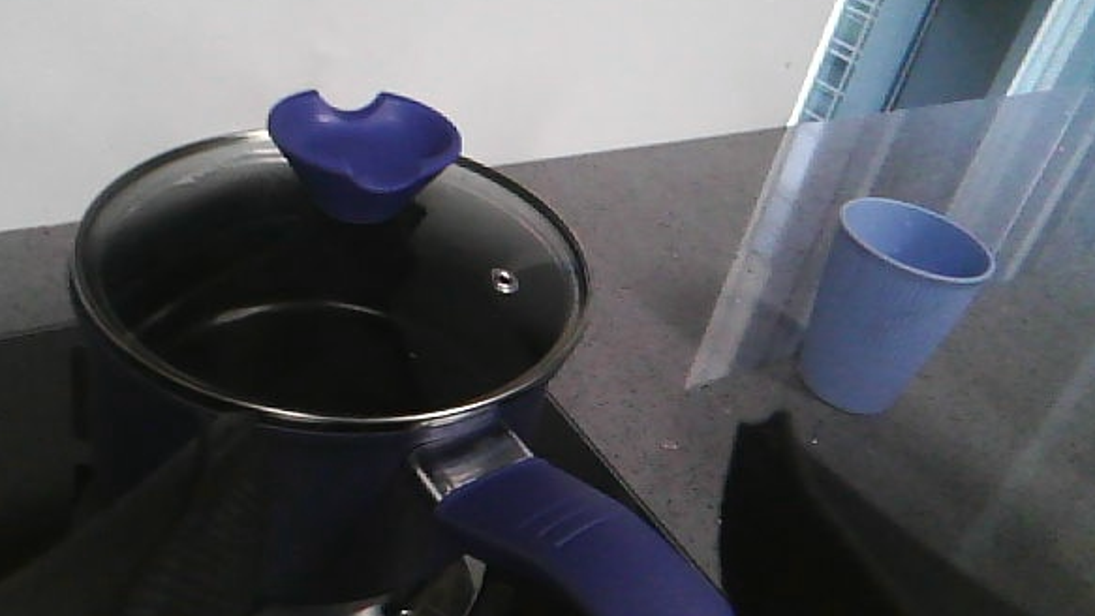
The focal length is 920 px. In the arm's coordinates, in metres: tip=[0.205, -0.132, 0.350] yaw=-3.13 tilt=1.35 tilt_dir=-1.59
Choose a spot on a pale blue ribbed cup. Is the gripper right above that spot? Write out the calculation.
Pale blue ribbed cup: at (902, 277)
Where the gripper would land: below the image
Offset right in the image ≈ 0.229 m
Offset up in the image ≈ 0.292 m
Image right, in the arm's axes = (cos(yaw), sin(yaw)) = (cos(-3.13), sin(-3.13)) = (-1.000, -0.012)
Image up, in the arm's axes = (-sin(yaw), cos(yaw)) = (0.012, -1.000)
Move = offset right · image right + offset up · image up = 0.229 · (-1.000, -0.012) + 0.292 · (0.012, -1.000) = (-0.225, -0.295) m
New position = tip + move = (0.205, -0.132) + (-0.225, -0.295) = (-0.020, -0.427) m
Length of the move = √((-0.225)² + (-0.295)²) = 0.371 m
Lined up (within 0.02 m)? 0.371 ≥ 0.02, so no
